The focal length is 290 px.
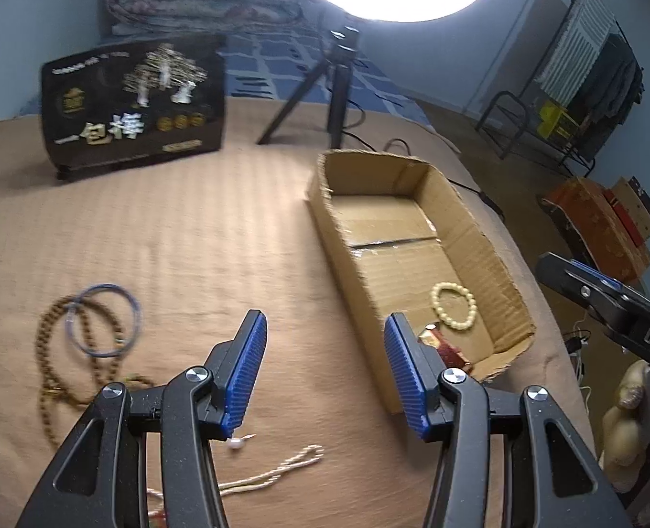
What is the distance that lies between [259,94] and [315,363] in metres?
0.498

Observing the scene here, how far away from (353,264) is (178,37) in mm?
305

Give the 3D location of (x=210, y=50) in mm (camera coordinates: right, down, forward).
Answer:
(-132, -242, 253)

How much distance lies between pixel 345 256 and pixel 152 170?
0.840ft

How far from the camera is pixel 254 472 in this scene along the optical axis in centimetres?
17.4

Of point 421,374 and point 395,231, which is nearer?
point 421,374

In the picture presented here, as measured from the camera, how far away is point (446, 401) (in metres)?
0.073

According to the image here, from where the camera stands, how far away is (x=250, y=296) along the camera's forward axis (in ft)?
0.840

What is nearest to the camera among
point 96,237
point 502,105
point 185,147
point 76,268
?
point 76,268

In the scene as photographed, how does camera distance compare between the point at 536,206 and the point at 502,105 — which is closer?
the point at 536,206

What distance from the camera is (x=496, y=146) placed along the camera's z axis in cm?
165.1

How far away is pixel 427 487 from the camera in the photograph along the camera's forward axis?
0.194 m

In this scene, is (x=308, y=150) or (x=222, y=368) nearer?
(x=222, y=368)

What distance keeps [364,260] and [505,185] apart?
4.771ft

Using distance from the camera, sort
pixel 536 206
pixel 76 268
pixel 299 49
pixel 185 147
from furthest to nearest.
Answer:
pixel 536 206 > pixel 299 49 > pixel 185 147 > pixel 76 268

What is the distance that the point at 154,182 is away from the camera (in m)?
0.293

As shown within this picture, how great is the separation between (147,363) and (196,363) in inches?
1.61

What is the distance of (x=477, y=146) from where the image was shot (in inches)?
59.85

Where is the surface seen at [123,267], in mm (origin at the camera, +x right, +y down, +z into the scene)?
(-187, 7, 229)

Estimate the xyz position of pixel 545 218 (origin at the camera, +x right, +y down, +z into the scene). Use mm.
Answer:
(1235, -233, 1303)

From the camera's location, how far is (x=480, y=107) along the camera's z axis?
179.1cm

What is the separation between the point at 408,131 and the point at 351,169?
303 mm

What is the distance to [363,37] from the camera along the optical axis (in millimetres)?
1297
